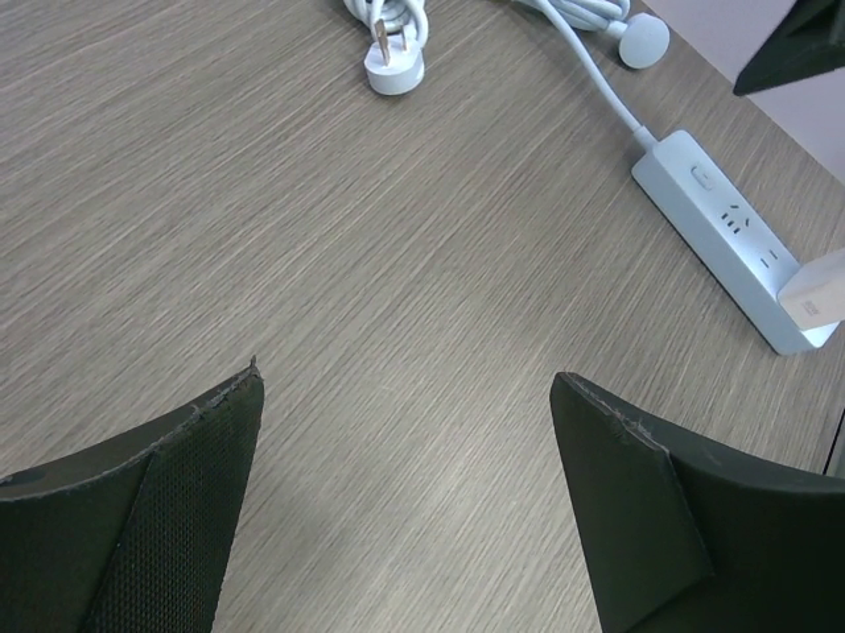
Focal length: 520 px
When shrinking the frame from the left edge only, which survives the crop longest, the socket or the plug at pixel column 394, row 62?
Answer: The socket.
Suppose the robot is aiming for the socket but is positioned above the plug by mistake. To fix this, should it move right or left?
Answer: Right.
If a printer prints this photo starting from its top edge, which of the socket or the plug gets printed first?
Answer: The plug.
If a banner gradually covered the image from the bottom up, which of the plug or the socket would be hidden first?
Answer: The socket.
